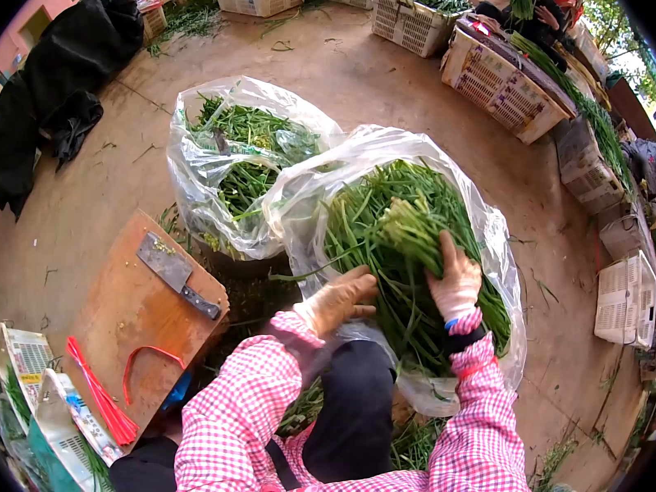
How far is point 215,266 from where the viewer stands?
0.748 meters

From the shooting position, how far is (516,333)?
0.369 meters

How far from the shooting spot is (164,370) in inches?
16.02

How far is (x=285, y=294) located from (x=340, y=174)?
1.442 feet

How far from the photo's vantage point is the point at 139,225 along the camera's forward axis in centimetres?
48.1

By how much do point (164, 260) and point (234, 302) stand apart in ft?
1.027

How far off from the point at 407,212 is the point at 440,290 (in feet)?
0.478

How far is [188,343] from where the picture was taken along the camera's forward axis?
42.9 centimetres

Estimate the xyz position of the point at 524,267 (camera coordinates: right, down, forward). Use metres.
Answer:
(0.802, 0.085, 0.796)

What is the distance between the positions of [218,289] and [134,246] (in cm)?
25.7

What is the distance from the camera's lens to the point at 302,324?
0.332 meters

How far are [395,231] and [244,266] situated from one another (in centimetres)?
49.4

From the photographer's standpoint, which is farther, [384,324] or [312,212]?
[312,212]

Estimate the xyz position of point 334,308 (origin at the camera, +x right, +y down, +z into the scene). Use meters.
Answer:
(0.009, 0.089, 0.352)

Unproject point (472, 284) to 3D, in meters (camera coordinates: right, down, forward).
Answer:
(0.250, 0.066, 0.380)

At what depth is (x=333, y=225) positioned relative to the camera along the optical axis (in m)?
0.521

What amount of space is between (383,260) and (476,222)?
0.198 meters

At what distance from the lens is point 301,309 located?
1.166ft

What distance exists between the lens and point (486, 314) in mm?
418
